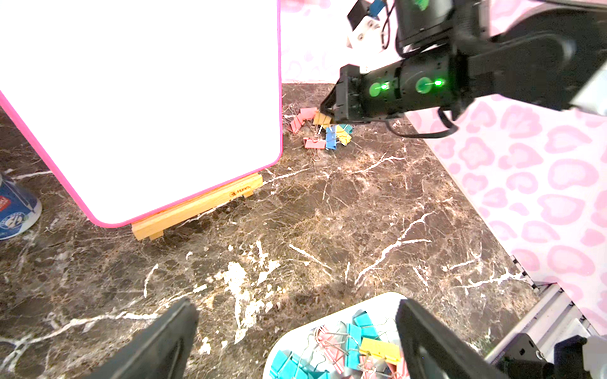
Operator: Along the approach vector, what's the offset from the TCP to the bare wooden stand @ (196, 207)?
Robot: Something like 7.9 in.
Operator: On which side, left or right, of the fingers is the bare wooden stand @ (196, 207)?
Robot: Left, that's it.
